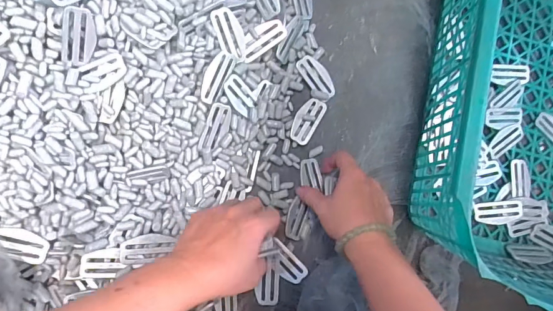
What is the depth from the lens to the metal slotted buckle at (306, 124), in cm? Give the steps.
Edge pixels: (318, 99), (294, 141)
Actual span across the line of sight ≈ 5.8 cm
Span in the image = √((318 − 294)² + (141 − 99)²) = 48 px
Focal length ≈ 390 px
Depth = focal length × actual span ÷ span in the image = 390 × 5.8 ÷ 48 = 47.1 cm
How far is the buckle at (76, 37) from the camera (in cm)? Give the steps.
Edge pixels: (78, 7), (77, 66)
Actual span across the line of sight ≈ 5.6 cm
Span in the image = √((78 − 77)² + (66 − 7)²) = 59 px
Depth = focal length × actual span ÷ span in the image = 390 × 5.6 ÷ 59 = 37.0 cm
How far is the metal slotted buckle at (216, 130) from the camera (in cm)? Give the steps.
Edge pixels: (223, 103), (206, 152)
Actual span across the line of sight ≈ 5.8 cm
Span in the image = √((223 − 206)² + (152 − 103)²) = 52 px
Depth = focal length × actual span ÷ span in the image = 390 × 5.8 ÷ 52 = 43.5 cm
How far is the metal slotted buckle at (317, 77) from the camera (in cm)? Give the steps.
Edge pixels: (303, 57), (332, 97)
Actual span across the line of sight ≈ 6.0 cm
Span in the image = √((332 − 303)² + (97 − 57)²) = 49 px
Depth = focal length × actual span ÷ span in the image = 390 × 6.0 ÷ 49 = 47.8 cm
